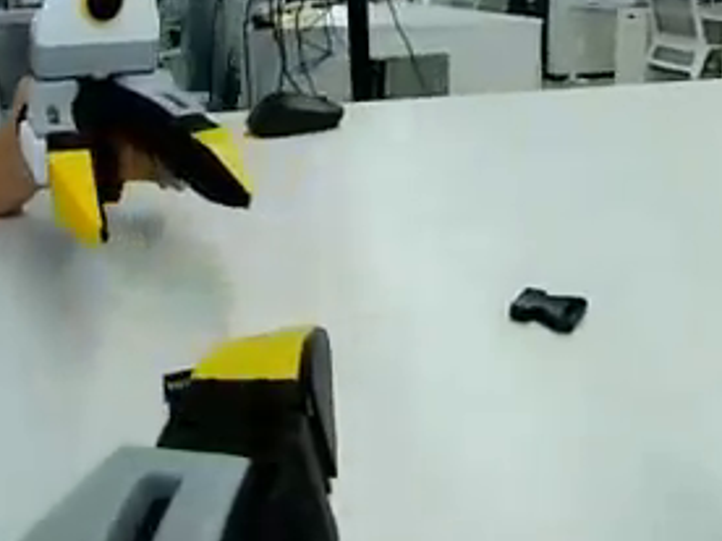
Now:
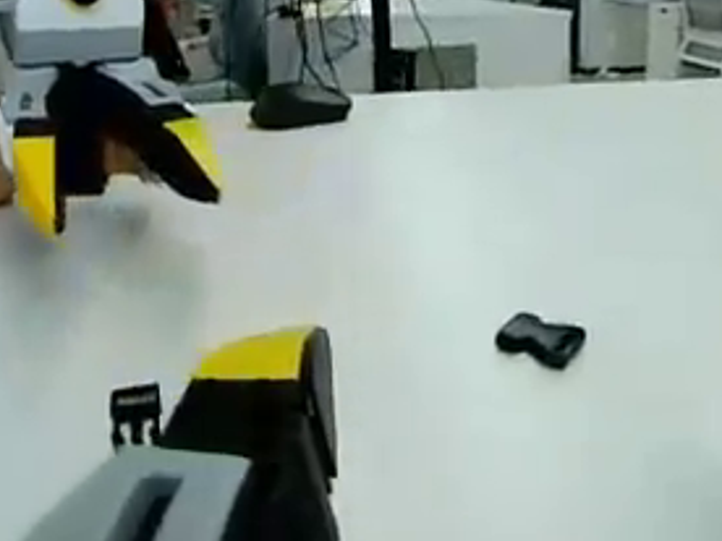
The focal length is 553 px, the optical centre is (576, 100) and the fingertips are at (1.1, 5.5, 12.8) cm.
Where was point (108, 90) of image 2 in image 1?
[130, 101]
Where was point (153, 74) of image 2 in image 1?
[170, 85]
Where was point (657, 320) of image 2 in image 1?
[641, 316]
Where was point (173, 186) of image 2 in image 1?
[201, 192]
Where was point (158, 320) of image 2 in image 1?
[182, 319]
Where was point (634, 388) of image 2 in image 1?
[625, 383]
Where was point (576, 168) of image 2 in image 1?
[560, 168]
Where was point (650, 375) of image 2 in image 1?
[638, 370]
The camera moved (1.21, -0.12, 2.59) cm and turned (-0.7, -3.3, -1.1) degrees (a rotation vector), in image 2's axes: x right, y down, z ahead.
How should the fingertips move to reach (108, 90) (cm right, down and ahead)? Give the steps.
Same point in image 1: (130, 101)
Lens distortion: too large to triangulate
Depth: about 20.4 cm
Right of the camera: about -23.5 cm
Down from the camera: about -0.5 cm
From the fingertips = (right, down, depth) - fingertips = (-23.5, -0.5, 20.4) - (1.1, 5.5, 12.8) = (-24.6, -6.0, 7.6) cm
Between the fingers? no
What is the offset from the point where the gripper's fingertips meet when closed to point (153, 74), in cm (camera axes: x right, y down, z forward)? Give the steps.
Same point in image 1: (170, 85)
Lens distortion: too large to triangulate
Depth: about 22.8 cm
Right of the camera: about -22.3 cm
Down from the camera: about -1.3 cm
From the fingertips = (right, down, depth) - fingertips = (-22.3, -1.3, 22.8) - (1.1, 5.5, 12.8) = (-23.4, -6.8, 10.0) cm
Between the fingers? no
